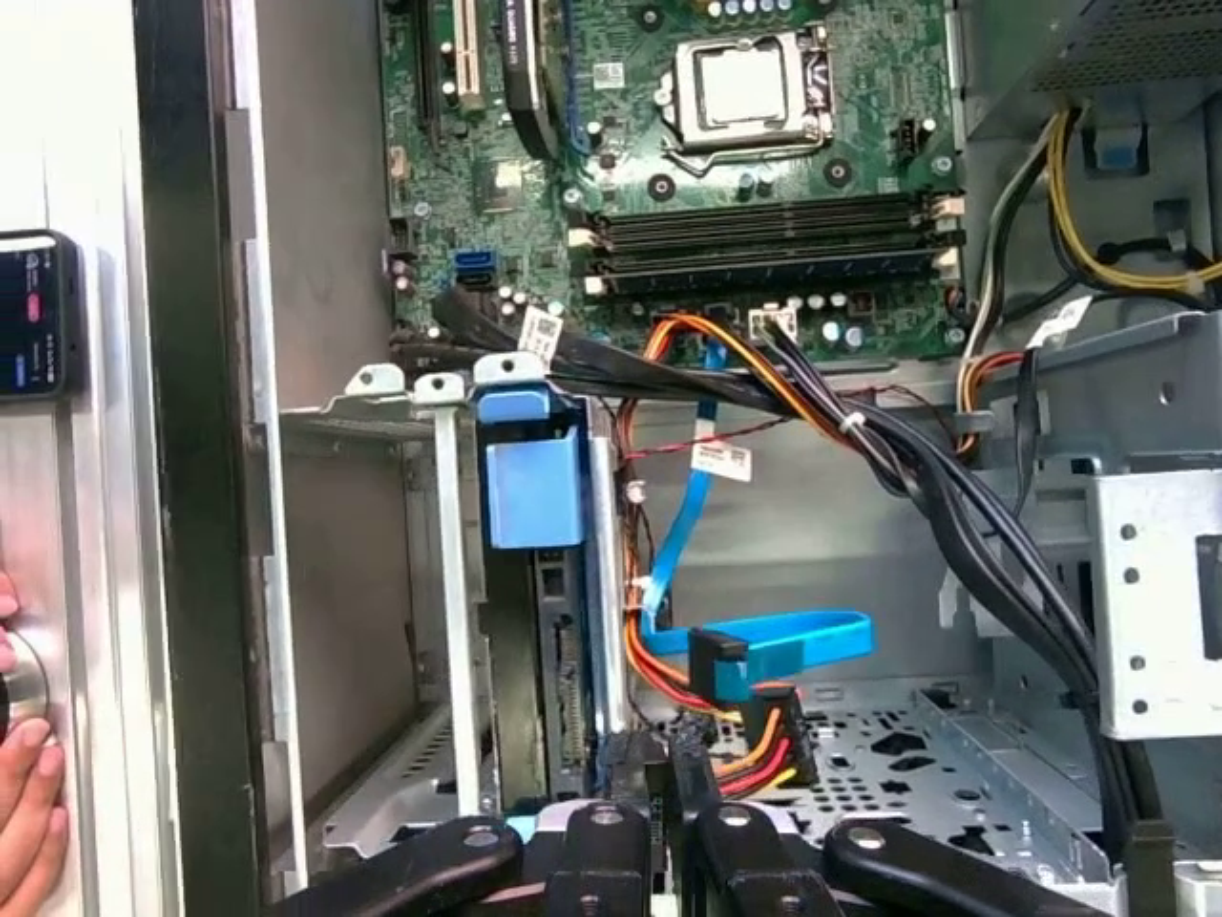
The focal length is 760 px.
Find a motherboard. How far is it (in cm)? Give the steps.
Position in the image: (608, 163)
Endpoints: (390, 180), (957, 180)
Apparent size = 957 − 390 = 567 px
Physical size ≈ 24.2 cm
Depth = focal length × physical size / apparent size = 760 × 24.2 / 567 = 32.4 cm
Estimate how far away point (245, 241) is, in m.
0.179
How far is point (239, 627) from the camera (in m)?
0.174
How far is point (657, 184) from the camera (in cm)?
32.3
